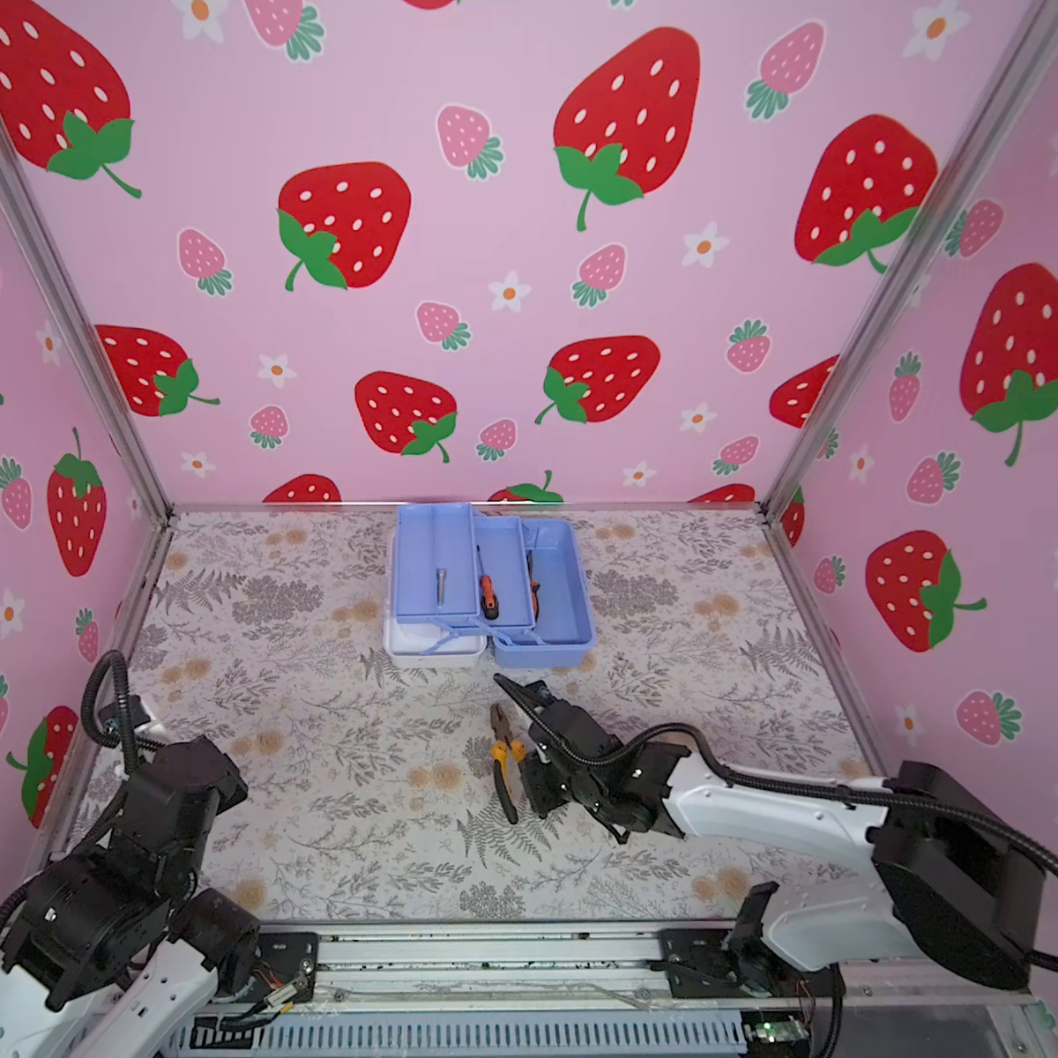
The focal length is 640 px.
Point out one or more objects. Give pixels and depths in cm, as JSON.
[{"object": "orange handled pliers", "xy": [536, 587], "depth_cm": 110.8}, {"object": "orange screwdriver long", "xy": [488, 593], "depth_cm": 99.9}]
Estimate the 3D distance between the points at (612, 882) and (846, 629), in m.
0.618
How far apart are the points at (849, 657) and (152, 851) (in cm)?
109.3
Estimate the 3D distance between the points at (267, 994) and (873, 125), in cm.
127.0
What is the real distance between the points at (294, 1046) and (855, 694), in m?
0.958
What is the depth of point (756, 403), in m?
1.107
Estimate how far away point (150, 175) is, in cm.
83.3
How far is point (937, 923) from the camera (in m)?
0.438
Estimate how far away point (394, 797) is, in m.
0.890
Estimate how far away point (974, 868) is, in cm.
45.4
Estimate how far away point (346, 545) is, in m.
1.187
